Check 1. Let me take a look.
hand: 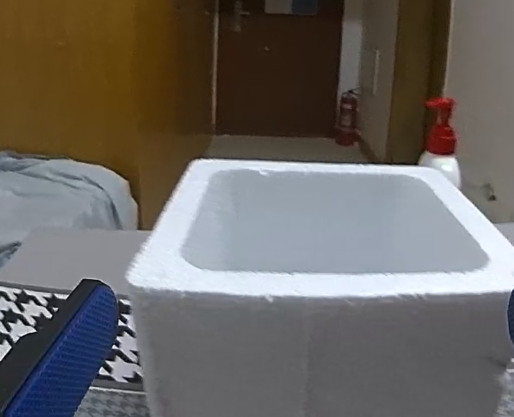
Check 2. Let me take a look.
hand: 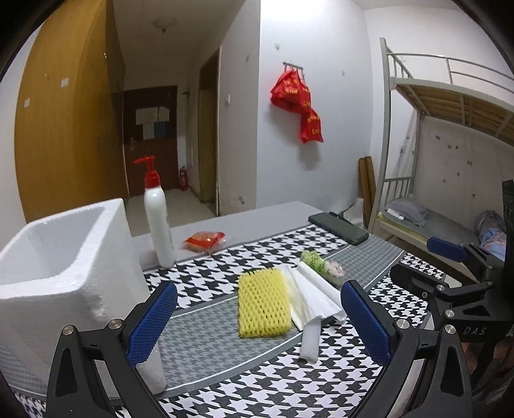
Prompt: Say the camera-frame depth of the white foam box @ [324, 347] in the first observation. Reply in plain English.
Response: The range from the camera to the white foam box @ [324, 347] in the first observation is 189 mm.

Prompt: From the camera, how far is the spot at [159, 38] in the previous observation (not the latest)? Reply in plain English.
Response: Looking through the camera, the spot at [159, 38] in the previous observation (not the latest) is about 1676 mm away.

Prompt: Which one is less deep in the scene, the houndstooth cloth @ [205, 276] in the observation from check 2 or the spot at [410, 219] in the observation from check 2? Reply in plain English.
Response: Of the houndstooth cloth @ [205, 276] in the observation from check 2 and the spot at [410, 219] in the observation from check 2, nearest the camera position is the houndstooth cloth @ [205, 276] in the observation from check 2.

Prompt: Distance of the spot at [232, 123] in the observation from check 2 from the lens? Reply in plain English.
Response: In camera coordinates, the spot at [232, 123] in the observation from check 2 has a depth of 1582 mm.

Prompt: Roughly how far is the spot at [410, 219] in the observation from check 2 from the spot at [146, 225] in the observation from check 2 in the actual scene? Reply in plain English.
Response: The estimated distance from the spot at [146, 225] in the observation from check 2 to the spot at [410, 219] in the observation from check 2 is 2733 mm.

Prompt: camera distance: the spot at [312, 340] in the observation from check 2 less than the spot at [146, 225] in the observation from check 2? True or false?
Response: true

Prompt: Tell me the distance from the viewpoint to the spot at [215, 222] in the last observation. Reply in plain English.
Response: The spot at [215, 222] in the last observation sits 520 mm from the camera.

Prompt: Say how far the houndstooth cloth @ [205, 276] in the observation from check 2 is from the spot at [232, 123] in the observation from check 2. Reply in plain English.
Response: From the houndstooth cloth @ [205, 276] in the observation from check 2 to the spot at [232, 123] in the observation from check 2 it is 1597 mm.

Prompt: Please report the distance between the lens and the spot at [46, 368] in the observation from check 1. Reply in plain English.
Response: The picture puts the spot at [46, 368] in the observation from check 1 at a depth of 83 mm.

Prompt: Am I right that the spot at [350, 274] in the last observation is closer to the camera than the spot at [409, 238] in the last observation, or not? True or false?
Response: true

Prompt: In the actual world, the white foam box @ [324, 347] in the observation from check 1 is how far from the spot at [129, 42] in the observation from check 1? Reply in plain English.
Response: In the real scene, the white foam box @ [324, 347] in the observation from check 1 and the spot at [129, 42] in the observation from check 1 are separated by 1325 mm, point to point.

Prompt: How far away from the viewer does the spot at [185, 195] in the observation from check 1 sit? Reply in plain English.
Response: The camera sees the spot at [185, 195] in the observation from check 1 at a depth of 276 mm.

